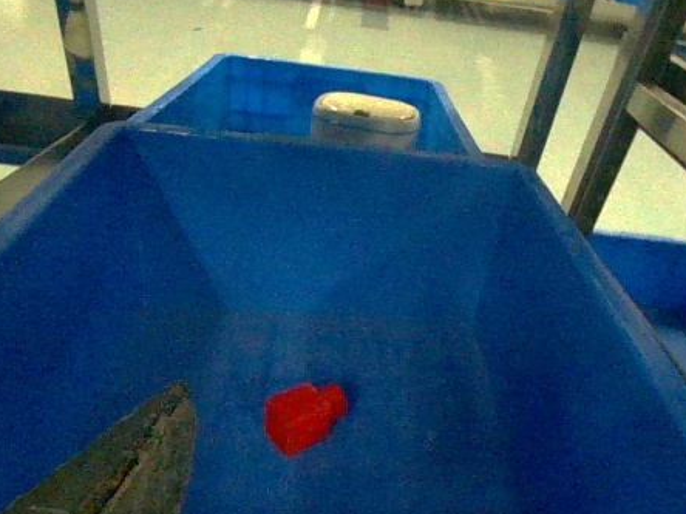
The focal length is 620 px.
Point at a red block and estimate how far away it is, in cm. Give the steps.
Pixel: (305, 417)
Edge pixels: (267, 434), (347, 394)
Size in pixels = sqrt((347 - 267)^2 + (434 - 394)^2) = 89 px
Actual size: about 6.5 cm
Depth = focal length * actual size / size in pixels = 620 * 6.5 / 89 = 45.3 cm
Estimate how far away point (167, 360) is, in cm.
50.9
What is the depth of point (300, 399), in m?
0.448
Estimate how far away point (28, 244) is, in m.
0.340
